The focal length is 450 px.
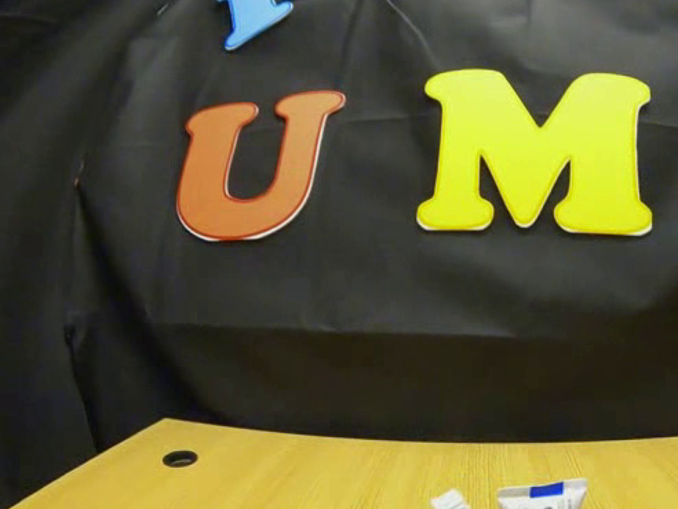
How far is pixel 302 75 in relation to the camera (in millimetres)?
727

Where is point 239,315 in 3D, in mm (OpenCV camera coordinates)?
(-163, 99, 693)

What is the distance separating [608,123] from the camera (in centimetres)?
55.6

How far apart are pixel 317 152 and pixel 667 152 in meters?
0.537

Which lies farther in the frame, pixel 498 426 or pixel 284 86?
pixel 284 86

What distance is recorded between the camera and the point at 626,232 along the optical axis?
52.8 cm

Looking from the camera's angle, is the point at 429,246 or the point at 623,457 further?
the point at 429,246

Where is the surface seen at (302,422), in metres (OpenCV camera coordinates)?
(-0.072, 0.286, 0.649)

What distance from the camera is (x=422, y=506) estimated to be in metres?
0.384

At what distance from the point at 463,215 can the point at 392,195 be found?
111 millimetres

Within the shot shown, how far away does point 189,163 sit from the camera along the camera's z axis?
30.16 inches

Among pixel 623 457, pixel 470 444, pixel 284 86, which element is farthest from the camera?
pixel 284 86

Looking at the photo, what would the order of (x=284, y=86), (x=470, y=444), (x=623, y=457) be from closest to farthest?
(x=623, y=457), (x=470, y=444), (x=284, y=86)

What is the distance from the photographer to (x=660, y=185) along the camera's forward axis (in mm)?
519

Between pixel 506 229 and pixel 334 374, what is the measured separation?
1.131ft

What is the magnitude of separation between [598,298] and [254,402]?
561 millimetres

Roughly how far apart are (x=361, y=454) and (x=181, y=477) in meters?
0.256

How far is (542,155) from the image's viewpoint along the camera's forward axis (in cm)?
58.2

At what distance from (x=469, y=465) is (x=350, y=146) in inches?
21.45

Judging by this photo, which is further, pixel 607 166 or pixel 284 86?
pixel 284 86

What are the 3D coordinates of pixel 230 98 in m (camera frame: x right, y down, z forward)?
(-0.227, -0.326, 0.765)

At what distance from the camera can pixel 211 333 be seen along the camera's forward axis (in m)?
0.707

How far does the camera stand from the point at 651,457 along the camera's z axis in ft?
1.342
